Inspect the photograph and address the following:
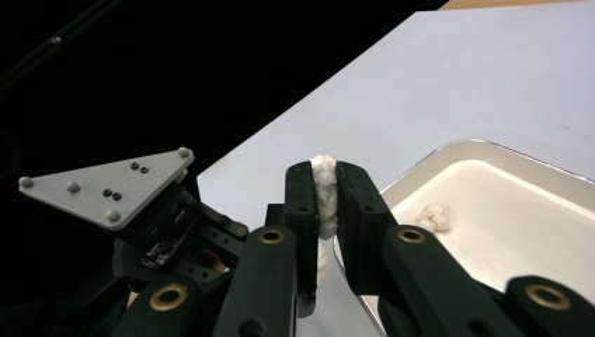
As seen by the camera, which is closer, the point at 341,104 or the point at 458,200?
the point at 458,200

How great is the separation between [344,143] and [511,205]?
200 millimetres

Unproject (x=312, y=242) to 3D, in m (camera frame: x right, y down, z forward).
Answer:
(0.004, 0.018, 0.075)

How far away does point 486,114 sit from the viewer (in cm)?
28.3

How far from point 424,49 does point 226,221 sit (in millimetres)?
386

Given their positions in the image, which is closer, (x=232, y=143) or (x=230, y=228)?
(x=230, y=228)

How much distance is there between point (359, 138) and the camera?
368 millimetres

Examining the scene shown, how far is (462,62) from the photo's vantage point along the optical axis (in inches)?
14.38

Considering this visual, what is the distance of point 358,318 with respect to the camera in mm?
212

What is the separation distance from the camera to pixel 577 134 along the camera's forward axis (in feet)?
0.724

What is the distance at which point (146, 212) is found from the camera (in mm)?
174

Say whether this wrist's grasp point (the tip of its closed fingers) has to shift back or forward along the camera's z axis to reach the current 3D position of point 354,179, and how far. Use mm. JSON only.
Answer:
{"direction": "back", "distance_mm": 20}

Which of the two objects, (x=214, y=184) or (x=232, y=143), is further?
(x=232, y=143)

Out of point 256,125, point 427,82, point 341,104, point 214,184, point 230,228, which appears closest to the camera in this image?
point 230,228

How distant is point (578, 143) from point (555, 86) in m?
0.077

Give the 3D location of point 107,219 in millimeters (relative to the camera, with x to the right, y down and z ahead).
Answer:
(-97, 26, 155)

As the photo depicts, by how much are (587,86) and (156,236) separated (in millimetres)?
343

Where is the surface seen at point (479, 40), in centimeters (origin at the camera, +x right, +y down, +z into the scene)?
(22.8, -16.0, 37.9)

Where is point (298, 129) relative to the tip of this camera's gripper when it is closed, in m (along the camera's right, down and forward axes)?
(-0.007, -0.066, 0.362)

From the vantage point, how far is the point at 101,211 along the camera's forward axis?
0.158m

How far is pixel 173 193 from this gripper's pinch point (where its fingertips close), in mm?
113

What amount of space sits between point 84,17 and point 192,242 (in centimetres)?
111.7

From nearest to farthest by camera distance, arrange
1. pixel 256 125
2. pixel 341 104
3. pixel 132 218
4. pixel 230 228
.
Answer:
pixel 132 218
pixel 230 228
pixel 341 104
pixel 256 125

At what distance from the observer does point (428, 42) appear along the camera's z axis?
17.71 inches

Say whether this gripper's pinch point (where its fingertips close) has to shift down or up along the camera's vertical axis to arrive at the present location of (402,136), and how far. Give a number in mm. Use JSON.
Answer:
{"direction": "up", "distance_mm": 40}

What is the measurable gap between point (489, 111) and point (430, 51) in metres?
0.184

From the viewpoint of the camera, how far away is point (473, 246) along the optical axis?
20.1 centimetres
